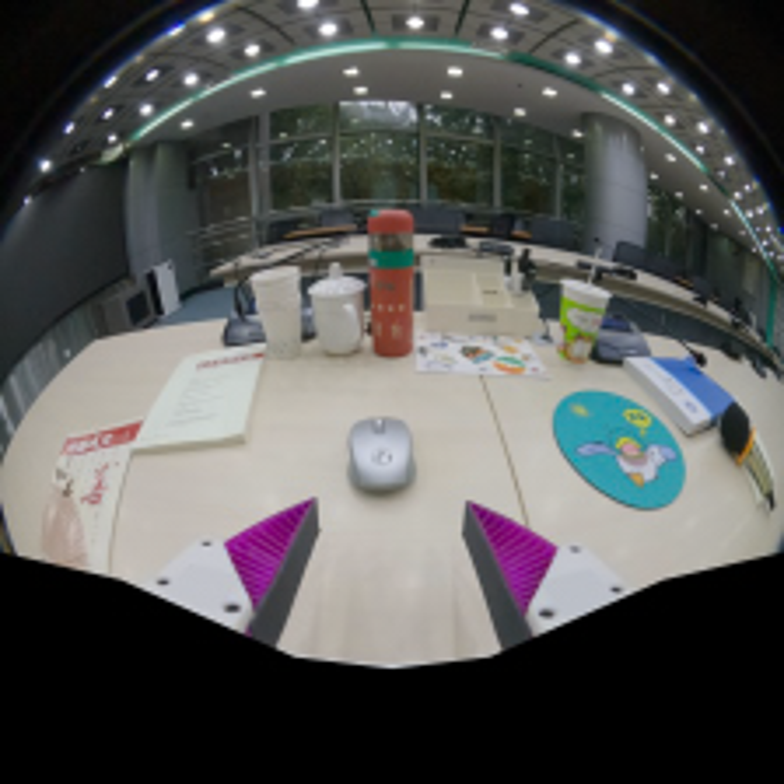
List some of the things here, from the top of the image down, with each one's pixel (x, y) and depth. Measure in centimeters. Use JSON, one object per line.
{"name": "red thermos bottle", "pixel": [390, 232], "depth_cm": 37.8}
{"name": "beige box", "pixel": [470, 295], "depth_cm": 56.4}
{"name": "white lidded mug", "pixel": [337, 299], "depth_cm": 41.9}
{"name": "white paper cup", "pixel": [582, 306], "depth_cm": 39.1}
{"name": "white paper cup", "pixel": [281, 327], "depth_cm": 45.2}
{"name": "sticker sheet", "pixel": [435, 351], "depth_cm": 49.7}
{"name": "white paper booklet", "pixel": [208, 400], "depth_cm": 37.1}
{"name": "teal round mouse pad", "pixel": [614, 442], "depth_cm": 30.1}
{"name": "silver computer mouse", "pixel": [379, 446], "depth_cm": 27.8}

